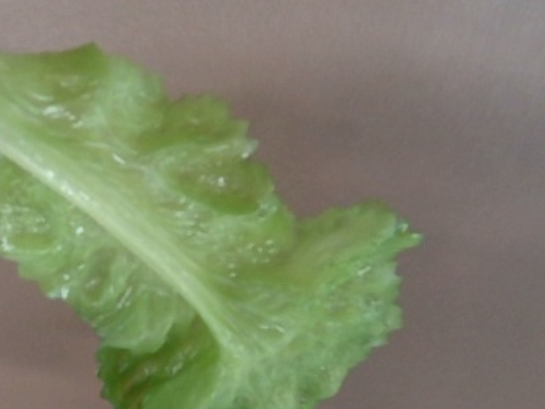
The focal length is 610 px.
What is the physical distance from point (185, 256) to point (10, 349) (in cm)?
17.3

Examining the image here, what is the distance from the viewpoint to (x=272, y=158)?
25.1cm

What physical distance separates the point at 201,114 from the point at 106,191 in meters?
0.03

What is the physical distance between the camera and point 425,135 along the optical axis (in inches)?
10.09

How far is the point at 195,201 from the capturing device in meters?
0.13

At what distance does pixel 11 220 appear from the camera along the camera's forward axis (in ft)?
0.42

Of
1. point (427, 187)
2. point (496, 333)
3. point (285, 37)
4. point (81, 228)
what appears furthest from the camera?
point (496, 333)

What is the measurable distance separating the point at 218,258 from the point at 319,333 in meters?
0.03

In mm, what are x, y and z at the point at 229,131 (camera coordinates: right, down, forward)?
(-9, -15, 133)

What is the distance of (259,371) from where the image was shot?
0.468 feet

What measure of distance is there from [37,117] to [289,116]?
0.13m

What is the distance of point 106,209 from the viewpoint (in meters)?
0.12

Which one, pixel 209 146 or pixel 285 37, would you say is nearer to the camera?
pixel 209 146

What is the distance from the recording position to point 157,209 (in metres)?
0.13

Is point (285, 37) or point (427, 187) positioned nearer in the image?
point (285, 37)

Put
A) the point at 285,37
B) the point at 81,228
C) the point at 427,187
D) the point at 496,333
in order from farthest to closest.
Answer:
the point at 496,333 → the point at 427,187 → the point at 285,37 → the point at 81,228

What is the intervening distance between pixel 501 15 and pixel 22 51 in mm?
179

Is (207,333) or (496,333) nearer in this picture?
(207,333)

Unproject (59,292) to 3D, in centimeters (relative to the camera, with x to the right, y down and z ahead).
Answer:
(-4.8, 2.0, 13.4)

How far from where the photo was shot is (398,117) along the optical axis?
253 millimetres

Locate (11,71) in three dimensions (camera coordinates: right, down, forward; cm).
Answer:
(-5.7, -2.9, 13.2)

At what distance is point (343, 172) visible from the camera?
256mm

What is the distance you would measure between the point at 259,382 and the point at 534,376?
0.21m
